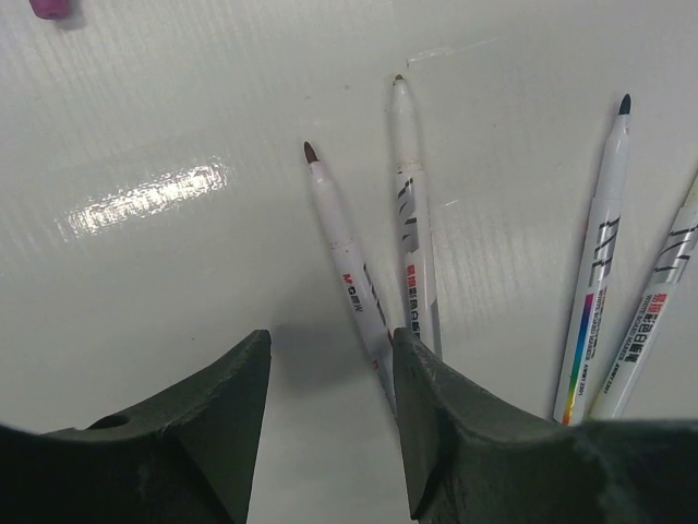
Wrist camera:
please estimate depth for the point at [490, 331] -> Around 16.7 cm
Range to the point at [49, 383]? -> Around 15.3 cm
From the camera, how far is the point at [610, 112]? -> Around 15.0 cm
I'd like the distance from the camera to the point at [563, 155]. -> Around 15.3 cm
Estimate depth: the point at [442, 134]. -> Around 14.6 cm
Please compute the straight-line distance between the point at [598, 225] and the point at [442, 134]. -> Around 6.8 cm
